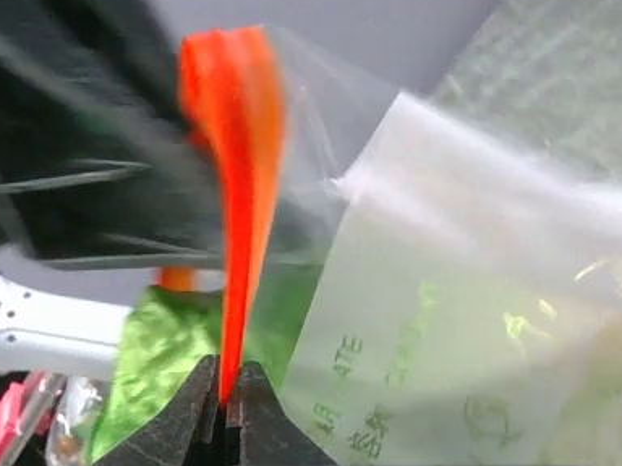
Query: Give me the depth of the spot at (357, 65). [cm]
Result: 70.7 centimetres
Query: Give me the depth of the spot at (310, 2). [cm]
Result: 66.6 centimetres
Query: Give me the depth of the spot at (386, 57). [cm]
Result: 70.9 centimetres
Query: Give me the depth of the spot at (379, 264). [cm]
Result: 16.1 centimetres
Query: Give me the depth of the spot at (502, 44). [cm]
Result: 65.6 centimetres
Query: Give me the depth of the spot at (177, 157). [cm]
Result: 15.3 centimetres
